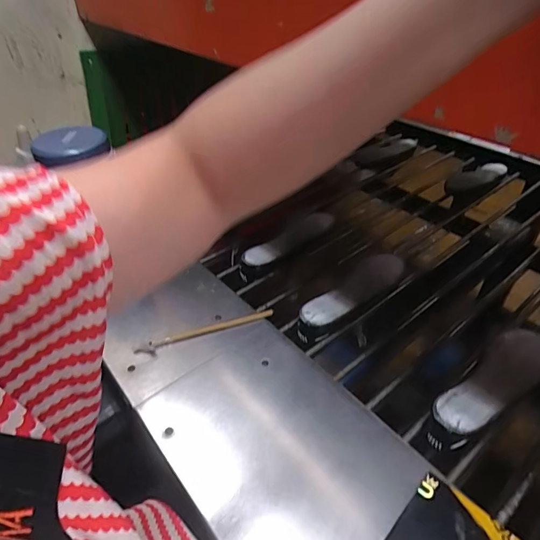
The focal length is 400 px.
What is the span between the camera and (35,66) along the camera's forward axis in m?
0.725

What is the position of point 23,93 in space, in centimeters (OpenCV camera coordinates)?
(-46.0, -32.9, 74.4)

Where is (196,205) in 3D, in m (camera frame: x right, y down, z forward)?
(-0.053, -0.046, 0.284)

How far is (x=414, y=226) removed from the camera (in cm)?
134.1

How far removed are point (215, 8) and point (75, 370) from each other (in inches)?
15.54

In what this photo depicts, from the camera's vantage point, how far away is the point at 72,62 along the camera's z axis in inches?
29.86

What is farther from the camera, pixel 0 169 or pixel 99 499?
pixel 99 499

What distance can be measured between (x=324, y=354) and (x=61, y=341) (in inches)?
26.38

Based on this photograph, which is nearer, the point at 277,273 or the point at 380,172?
the point at 277,273

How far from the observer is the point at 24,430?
22.0 centimetres

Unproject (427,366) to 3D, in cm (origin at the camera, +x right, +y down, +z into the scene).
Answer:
(45.9, 28.2, 116.5)

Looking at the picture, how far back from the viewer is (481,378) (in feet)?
1.923

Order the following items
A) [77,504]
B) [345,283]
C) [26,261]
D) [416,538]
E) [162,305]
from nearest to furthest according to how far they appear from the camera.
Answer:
[26,261], [77,504], [416,538], [162,305], [345,283]

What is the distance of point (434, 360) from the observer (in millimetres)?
1159

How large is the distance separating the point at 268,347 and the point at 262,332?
34 mm

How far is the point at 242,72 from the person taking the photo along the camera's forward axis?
26.0cm

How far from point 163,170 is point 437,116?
214 mm

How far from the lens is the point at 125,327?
0.643 metres

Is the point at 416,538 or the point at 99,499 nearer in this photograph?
the point at 99,499

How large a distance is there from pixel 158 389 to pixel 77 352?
0.341 metres

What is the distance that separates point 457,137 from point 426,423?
1007 mm

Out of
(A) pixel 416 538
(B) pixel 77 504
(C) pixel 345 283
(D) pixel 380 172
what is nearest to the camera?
(B) pixel 77 504

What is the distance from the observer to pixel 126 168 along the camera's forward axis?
0.282 m
